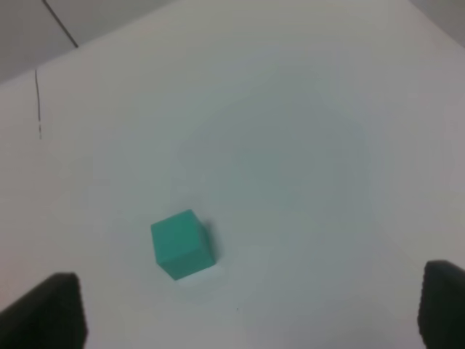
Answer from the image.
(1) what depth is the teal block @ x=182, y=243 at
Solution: 382 millimetres
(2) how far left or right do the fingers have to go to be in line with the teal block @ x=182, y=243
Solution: left by 47 millimetres
